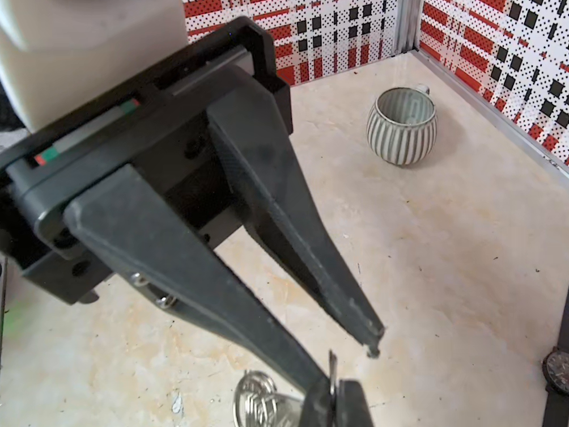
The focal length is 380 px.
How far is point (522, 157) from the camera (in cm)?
58.2
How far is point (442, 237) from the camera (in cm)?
49.0
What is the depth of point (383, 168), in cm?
56.9
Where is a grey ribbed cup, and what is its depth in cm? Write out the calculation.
Pixel: (411, 129)
Edge pixels: (400, 87), (403, 165)
Size in pixels = √((403 - 400)² + (165 - 87)²) = 78 px
Physical size ≈ 11.0 cm
Depth = focal length · physical size / size in pixels = 380 · 11.0 / 78 = 53.6 cm
